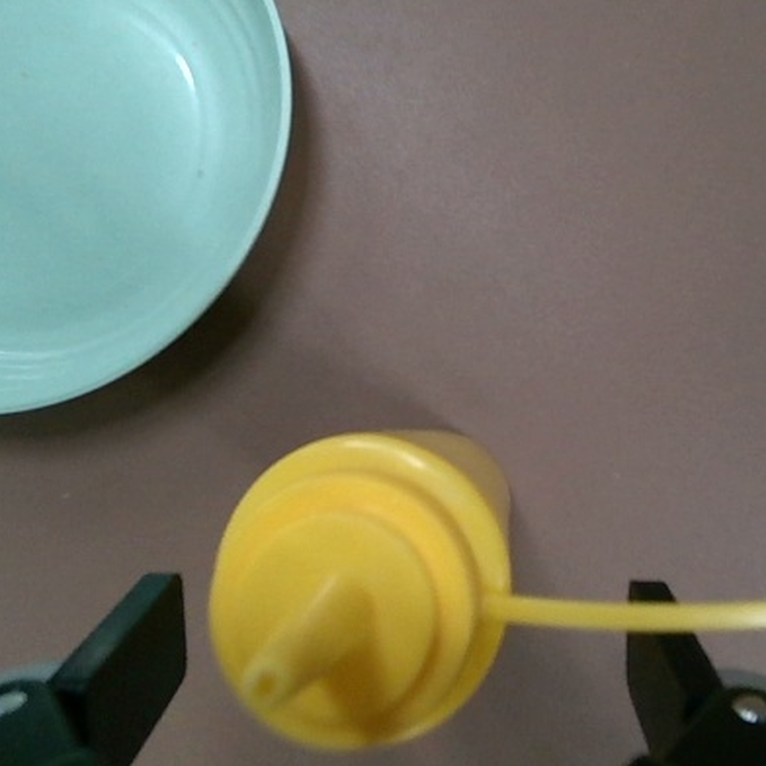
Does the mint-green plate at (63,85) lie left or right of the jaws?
Left.
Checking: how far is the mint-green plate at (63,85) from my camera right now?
Approximately 275 millimeters.
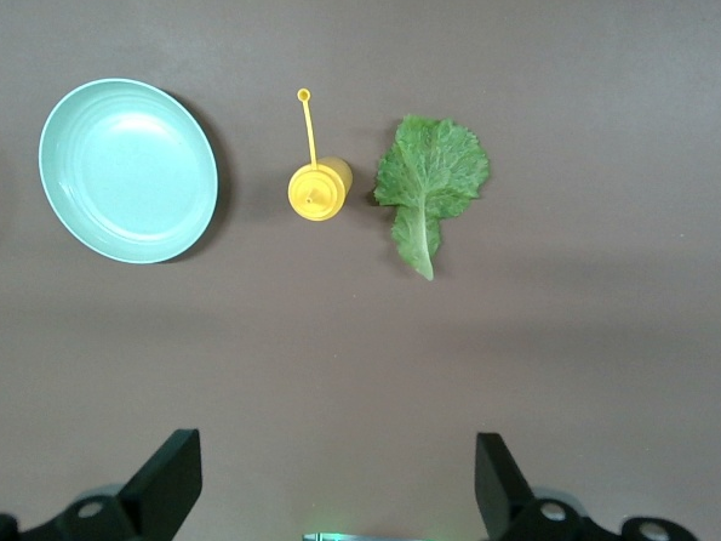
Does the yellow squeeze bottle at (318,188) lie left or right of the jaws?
Left.
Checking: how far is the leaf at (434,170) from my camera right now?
Approximately 502 millimeters.
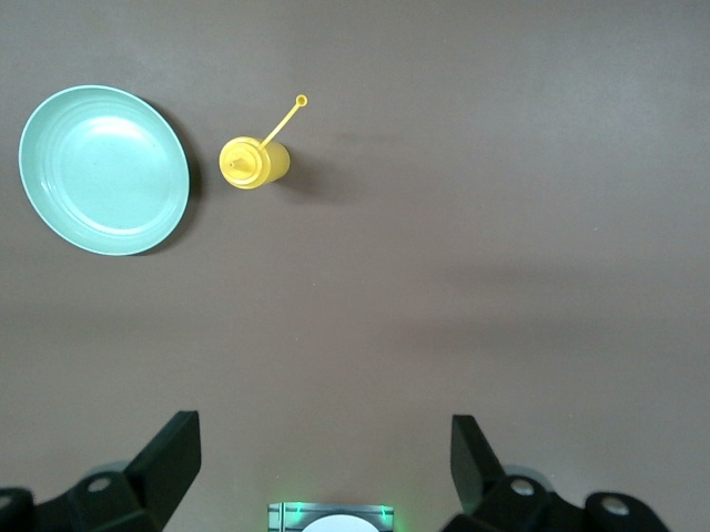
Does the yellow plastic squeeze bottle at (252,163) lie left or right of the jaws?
Left.
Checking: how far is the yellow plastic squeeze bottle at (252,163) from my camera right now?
Approximately 390 millimeters.
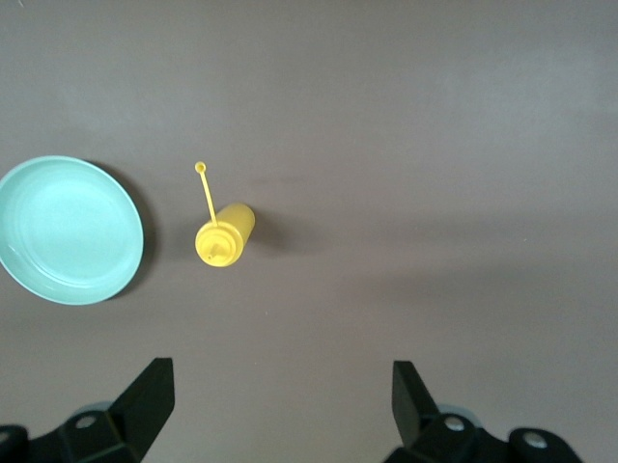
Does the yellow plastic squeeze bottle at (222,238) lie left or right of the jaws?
Left.
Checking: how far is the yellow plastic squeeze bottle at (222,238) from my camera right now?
Approximately 363 millimeters.
